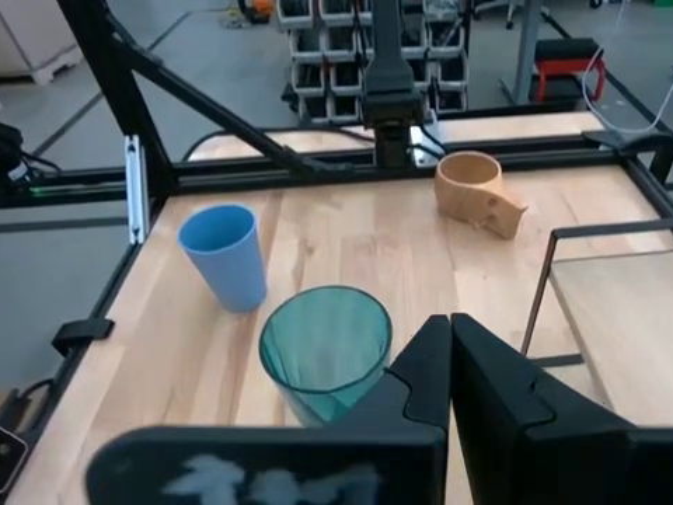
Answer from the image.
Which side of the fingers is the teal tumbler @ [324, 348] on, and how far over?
Left 7.4 cm
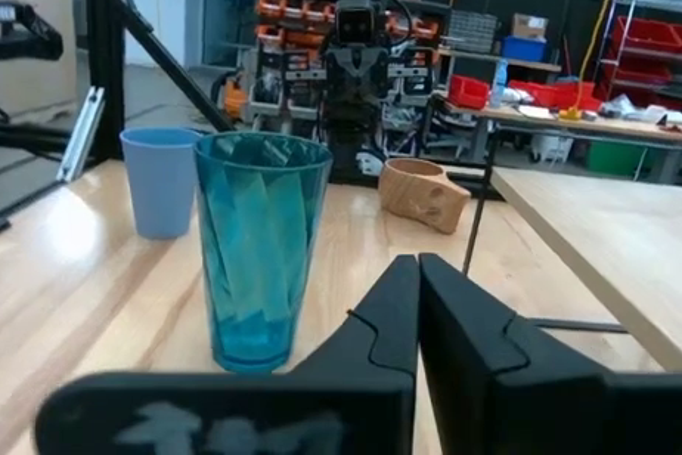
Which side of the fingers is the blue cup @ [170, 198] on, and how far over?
Left 21.6 cm
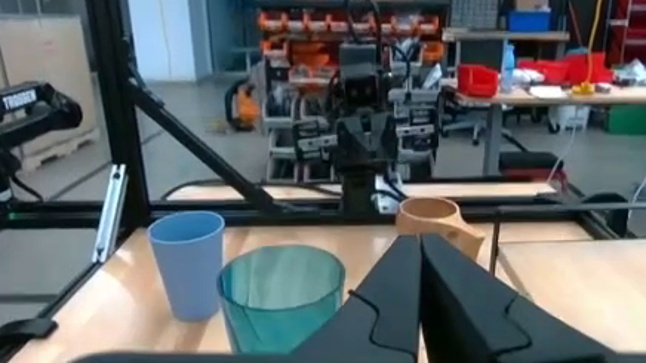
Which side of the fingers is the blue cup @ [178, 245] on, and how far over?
Left 20.9 cm
